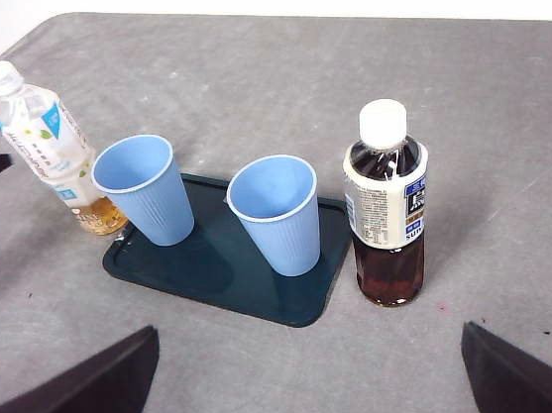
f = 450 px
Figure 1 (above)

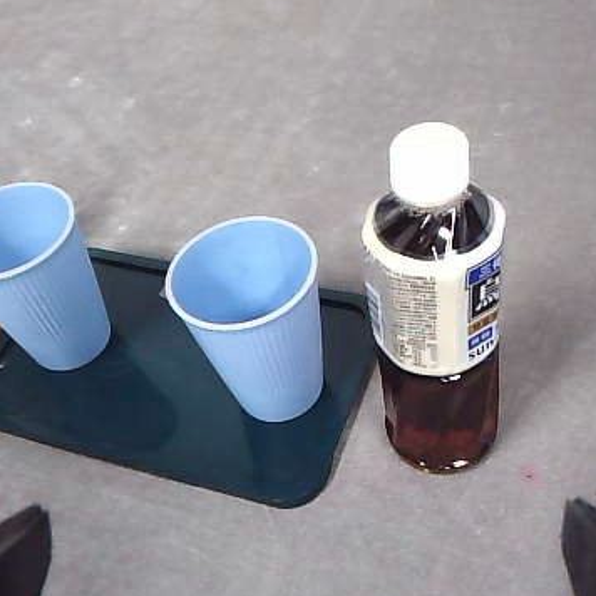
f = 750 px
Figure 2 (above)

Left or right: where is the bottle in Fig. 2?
Right
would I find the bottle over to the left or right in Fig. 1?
Right
